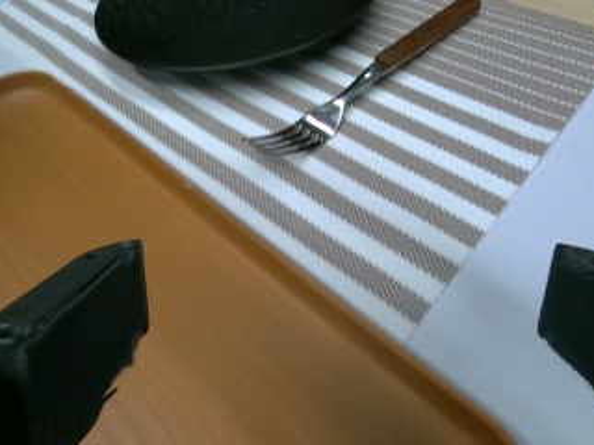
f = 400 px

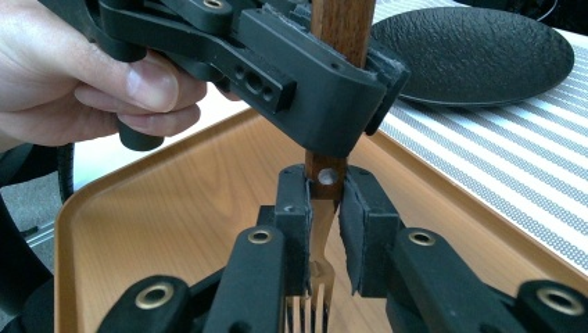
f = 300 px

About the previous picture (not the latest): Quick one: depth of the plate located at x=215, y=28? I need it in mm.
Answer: Approximately 289 mm
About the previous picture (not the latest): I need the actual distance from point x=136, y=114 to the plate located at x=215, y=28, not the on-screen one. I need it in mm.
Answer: Approximately 89 mm
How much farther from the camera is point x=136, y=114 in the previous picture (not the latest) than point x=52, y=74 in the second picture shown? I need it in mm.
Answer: 138 mm
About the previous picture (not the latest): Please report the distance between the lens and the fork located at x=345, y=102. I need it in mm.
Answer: Approximately 237 mm
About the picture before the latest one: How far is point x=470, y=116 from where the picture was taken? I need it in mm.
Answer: Approximately 225 mm
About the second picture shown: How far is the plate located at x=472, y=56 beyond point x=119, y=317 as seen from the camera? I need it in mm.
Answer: Approximately 274 mm
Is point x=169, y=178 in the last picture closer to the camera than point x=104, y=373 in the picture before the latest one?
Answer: No
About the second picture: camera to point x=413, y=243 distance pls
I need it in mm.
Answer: Approximately 66 mm
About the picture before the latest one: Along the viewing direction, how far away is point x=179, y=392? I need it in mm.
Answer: Approximately 153 mm
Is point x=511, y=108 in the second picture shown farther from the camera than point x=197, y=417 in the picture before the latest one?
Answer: Yes
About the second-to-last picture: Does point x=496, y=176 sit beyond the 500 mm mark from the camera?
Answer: No
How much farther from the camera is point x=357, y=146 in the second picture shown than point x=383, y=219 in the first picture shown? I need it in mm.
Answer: 72 mm
